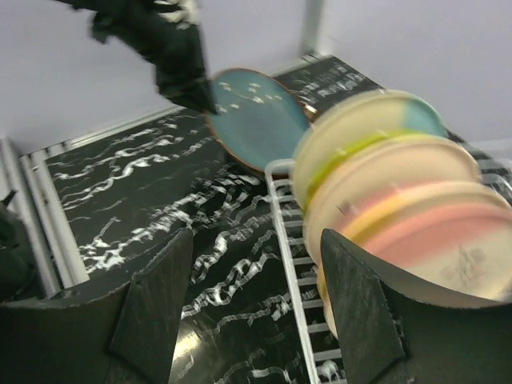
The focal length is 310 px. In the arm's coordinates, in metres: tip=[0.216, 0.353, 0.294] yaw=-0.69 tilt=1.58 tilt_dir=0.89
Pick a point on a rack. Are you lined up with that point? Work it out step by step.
Rack: pixel (324, 364)
Going straight down, the gripper lands at: (253, 369)
Offset right in the image ≈ 0.082 m
Offset up in the image ≈ 0.006 m
Image right, in the arm's axes = (cos(yaw), sin(yaw)) = (cos(-0.69), sin(-0.69)) = (0.771, -0.637)
Image up, in the arm's axes = (-sin(yaw), cos(yaw)) = (0.637, 0.771)
Move = offset right * image right + offset up * image up = 0.082 * (0.771, -0.637) + 0.006 * (0.637, 0.771) = (0.067, -0.048) m
New position = tip + move = (0.216, 0.353) + (0.067, -0.048) = (0.283, 0.305) m
Length of the move = sqrt(0.067^2 + (-0.048)^2) = 0.082 m
Lined up (within 0.02 m)? 0.082 >= 0.02, so no
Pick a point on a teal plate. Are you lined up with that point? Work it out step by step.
Teal plate: pixel (260, 124)
Going straight down, the gripper lands at: (253, 369)
Offset right in the image ≈ 0.007 m
Offset up in the image ≈ 0.369 m
Image right, in the arm's axes = (cos(yaw), sin(yaw)) = (cos(-0.69), sin(-0.69)) = (0.771, -0.637)
Image up, in the arm's axes = (-sin(yaw), cos(yaw)) = (0.637, 0.771)
Move = offset right * image right + offset up * image up = 0.007 * (0.771, -0.637) + 0.369 * (0.637, 0.771) = (0.240, 0.280) m
New position = tip + move = (0.216, 0.353) + (0.240, 0.280) = (0.456, 0.633) m
Length of the move = sqrt(0.240^2 + 0.280^2) = 0.369 m
Lined up (within 0.02 m)? 0.369 >= 0.02, so no
